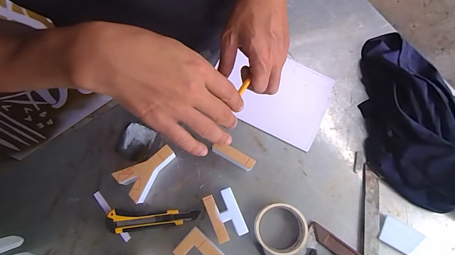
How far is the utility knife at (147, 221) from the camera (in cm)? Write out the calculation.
Edge pixels: (105, 216), (197, 217)
Actual size across the view: about 16.8 cm
Size in the image = sqrt((197 - 105)^2 + (217 - 216)^2) = 92 px
Focal length: about 260 px
Distance from the camera = focal length * actual size / size in the image = 260 * 16.8 / 92 = 47.5 cm
